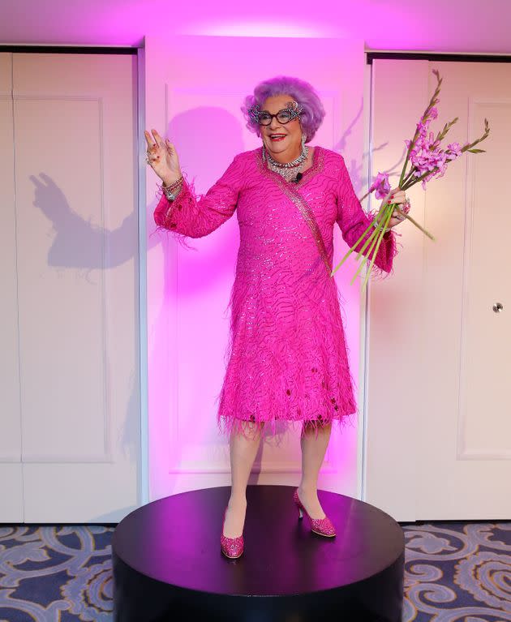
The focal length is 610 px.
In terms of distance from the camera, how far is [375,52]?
2.71m

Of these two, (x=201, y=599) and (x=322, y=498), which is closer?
(x=201, y=599)

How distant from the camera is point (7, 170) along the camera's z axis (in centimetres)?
275

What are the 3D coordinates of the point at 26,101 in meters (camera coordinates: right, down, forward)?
(-1.03, -0.94, 2.73)

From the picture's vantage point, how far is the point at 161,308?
8.66 feet

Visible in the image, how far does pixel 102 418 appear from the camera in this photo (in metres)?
2.84

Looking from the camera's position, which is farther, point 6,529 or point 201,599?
point 6,529

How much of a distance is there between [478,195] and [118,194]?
5.46 feet

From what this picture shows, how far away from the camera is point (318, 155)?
2.01 m

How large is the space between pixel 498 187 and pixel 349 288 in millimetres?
885

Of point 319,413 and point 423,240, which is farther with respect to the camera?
point 423,240

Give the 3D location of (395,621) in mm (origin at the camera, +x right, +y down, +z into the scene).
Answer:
(434, 963, 1881)

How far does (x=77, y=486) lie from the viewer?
9.32 ft

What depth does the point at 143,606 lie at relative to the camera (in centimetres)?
175

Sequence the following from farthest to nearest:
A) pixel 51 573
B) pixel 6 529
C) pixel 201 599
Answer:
pixel 6 529 > pixel 51 573 > pixel 201 599

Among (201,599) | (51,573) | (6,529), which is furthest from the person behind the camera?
(6,529)

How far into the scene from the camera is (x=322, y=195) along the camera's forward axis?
196 centimetres

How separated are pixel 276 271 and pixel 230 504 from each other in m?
0.76

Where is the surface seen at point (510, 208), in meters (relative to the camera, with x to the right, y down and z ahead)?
(1.20, -0.48, 2.85)

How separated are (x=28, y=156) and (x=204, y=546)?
1875 mm

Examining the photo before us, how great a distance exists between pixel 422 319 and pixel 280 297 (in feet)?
3.78

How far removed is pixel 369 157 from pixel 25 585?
224 cm

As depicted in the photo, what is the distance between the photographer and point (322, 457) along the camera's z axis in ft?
6.87
